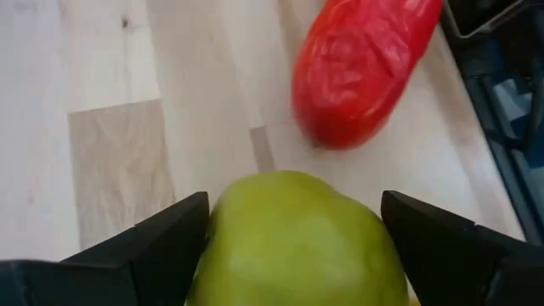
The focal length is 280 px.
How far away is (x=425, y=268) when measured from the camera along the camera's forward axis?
8.2 cm

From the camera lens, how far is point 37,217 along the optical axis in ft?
0.433

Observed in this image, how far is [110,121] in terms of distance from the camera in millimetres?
147

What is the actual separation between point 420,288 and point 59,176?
0.543 feet

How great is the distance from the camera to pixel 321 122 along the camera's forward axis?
0.424 ft

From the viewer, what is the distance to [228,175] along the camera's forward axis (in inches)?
5.85

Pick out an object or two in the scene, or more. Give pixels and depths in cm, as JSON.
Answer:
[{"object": "green apple", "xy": [298, 242], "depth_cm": 7.9}]

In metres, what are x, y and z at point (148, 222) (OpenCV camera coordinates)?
(-0.035, 0.019, 0.077)

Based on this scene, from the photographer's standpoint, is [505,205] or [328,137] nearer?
[328,137]

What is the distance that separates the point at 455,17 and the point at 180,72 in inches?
6.82

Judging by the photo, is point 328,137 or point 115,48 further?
point 115,48

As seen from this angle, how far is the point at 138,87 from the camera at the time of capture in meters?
0.153

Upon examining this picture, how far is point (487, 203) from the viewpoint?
165mm

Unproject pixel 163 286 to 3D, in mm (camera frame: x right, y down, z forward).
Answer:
(-28, 34, 71)

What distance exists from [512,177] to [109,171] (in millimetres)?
235

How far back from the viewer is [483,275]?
0.204ft

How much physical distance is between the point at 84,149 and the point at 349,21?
146 millimetres

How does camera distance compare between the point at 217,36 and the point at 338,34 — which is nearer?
the point at 338,34
